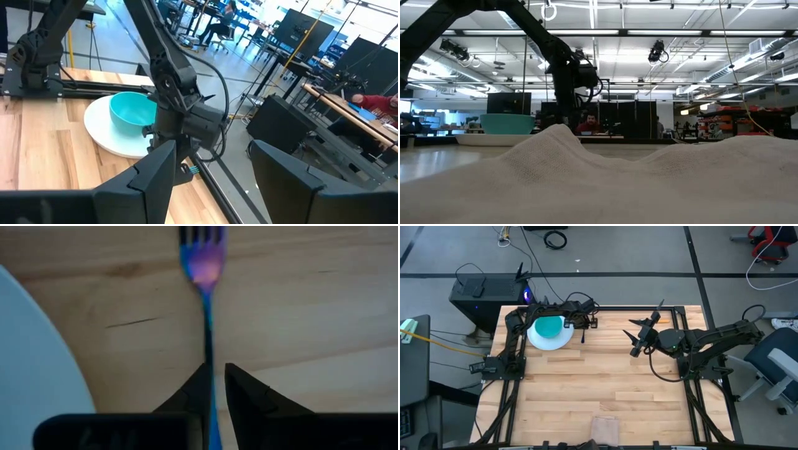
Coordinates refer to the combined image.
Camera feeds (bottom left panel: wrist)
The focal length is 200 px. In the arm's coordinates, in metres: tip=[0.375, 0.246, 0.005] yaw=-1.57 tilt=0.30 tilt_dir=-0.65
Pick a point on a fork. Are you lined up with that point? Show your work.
Fork: at (204, 269)
Where the gripper would land: (216, 372)
Gap right in the picture ≈ -0.009 m
Gap up in the picture ≈ 0.055 m
Picture right, in the arm's axes = (cos(yaw), sin(yaw)) = (cos(-1.57), sin(-1.57)) = (0.001, -1.000)
Picture up, in the arm's axes = (-sin(yaw), cos(yaw)) = (1.000, 0.001)
Move = gap right × picture right + gap up × picture up = -0.009 × (0.001, -1.000) + 0.055 × (1.000, 0.001) = (0.055, 0.009) m
New position = tip + move = (0.375, 0.246) + (0.055, 0.009) = (0.430, 0.255) m
Length of the move = √(0.055² + 0.009²) = 0.056 m
Lined up (within 0.02 m)? 0.056 ≥ 0.02, so no
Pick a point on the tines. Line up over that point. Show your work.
Tines: at (200, 235)
Where the gripper would land: (216, 372)
Gap right in the picture ≈ -0.011 m
Gap up in the picture ≈ 0.071 m
Picture right, in the arm's axes = (cos(yaw), sin(yaw)) = (cos(-1.57), sin(-1.57)) = (0.001, -1.000)
Picture up, in the arm's axes = (-sin(yaw), cos(yaw)) = (1.000, 0.001)
Move = gap right × picture right + gap up × picture up = -0.011 × (0.001, -1.000) + 0.071 × (1.000, 0.001) = (0.071, 0.011) m
New position = tip + move = (0.375, 0.246) + (0.071, 0.011) = (0.446, 0.257) m
Length of the move = √(0.071² + 0.011²) = 0.072 m
Already lined up (within 0.02 m)? 0.072 ≥ 0.02, so no
